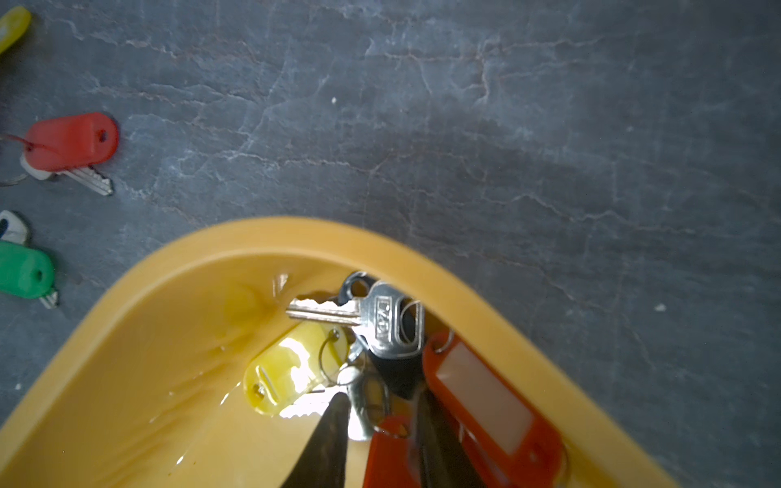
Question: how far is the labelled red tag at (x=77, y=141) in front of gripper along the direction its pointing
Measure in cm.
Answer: 7.0 cm

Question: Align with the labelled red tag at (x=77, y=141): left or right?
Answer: left

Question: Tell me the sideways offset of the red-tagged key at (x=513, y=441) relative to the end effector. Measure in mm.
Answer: right 41 mm

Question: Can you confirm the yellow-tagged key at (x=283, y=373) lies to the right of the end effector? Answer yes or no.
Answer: no

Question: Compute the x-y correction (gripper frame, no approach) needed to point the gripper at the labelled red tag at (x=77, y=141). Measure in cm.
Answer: left 14.3 cm and up 7.0 cm

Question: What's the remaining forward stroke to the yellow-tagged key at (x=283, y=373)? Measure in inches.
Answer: 0.4 in

